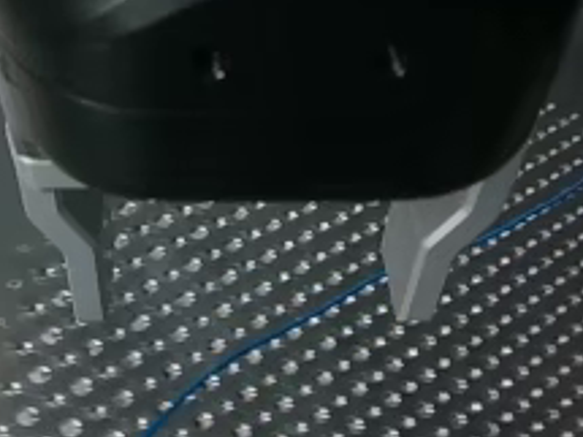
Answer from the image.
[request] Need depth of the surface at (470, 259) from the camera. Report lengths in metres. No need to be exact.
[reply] 0.51 m
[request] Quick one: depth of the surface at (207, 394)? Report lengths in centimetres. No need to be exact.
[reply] 39 cm
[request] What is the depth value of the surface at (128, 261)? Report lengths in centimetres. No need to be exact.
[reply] 41 cm
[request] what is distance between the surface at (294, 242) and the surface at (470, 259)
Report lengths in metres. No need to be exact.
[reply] 0.12 m
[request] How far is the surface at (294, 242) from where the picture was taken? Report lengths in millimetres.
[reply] 457 mm
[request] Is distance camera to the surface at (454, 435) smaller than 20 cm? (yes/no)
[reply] no
